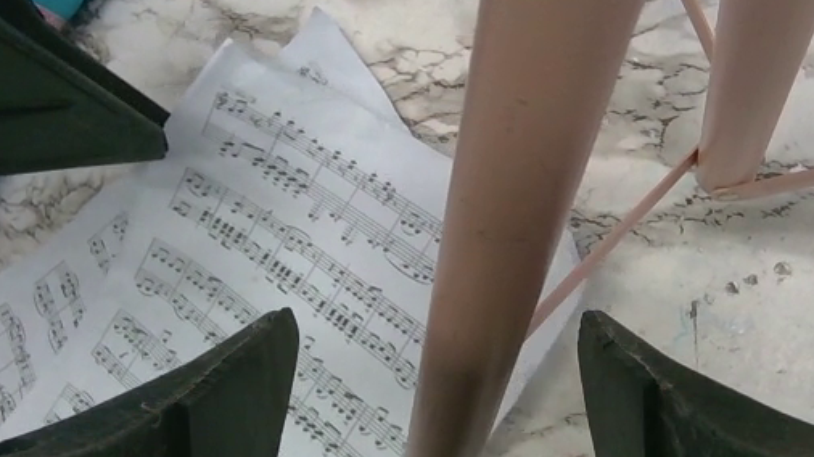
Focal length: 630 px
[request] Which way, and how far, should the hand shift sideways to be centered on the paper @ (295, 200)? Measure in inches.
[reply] 2.8 inches to the left to line up with the paper @ (295, 200).
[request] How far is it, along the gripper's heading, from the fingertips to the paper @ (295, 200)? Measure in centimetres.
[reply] Close to 12.9 centimetres.
